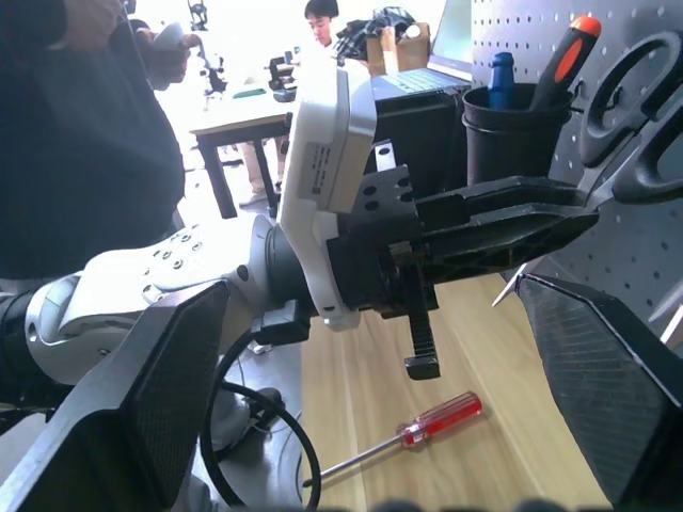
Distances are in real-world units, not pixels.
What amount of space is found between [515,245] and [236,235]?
0.386ft

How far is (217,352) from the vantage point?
9.5 cm

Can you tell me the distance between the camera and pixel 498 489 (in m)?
0.319

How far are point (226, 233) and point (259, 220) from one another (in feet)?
0.053

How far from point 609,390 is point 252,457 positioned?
124.3 cm

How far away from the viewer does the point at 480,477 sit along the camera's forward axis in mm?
330

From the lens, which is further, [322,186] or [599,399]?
[322,186]

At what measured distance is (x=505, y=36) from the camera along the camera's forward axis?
0.470 metres

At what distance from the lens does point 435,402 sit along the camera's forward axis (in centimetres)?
40.3

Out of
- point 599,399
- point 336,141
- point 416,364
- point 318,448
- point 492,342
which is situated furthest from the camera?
point 492,342

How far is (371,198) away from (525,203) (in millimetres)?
67

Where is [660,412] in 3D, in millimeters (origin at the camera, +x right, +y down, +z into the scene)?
(47, 23, 61)

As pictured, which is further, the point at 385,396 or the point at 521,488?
the point at 385,396

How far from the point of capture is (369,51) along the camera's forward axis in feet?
4.985

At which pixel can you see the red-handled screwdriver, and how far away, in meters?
(406, 435), 0.371 meters

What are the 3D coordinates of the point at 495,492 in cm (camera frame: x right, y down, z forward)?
(12.2, 18.1, 31.8)

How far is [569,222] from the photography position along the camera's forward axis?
161mm

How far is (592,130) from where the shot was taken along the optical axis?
18.3 centimetres
